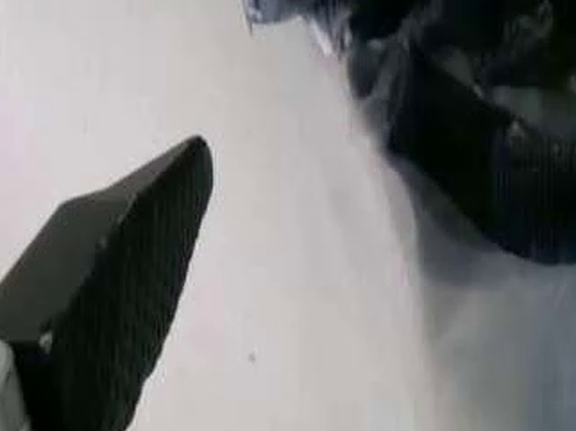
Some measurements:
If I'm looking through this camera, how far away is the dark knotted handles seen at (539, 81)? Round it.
0.11m
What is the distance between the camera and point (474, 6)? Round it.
0.11m
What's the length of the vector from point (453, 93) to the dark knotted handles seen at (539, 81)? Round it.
0.02m
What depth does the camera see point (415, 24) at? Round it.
0.12m
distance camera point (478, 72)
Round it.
0.11m
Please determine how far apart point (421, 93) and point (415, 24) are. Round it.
0.01m
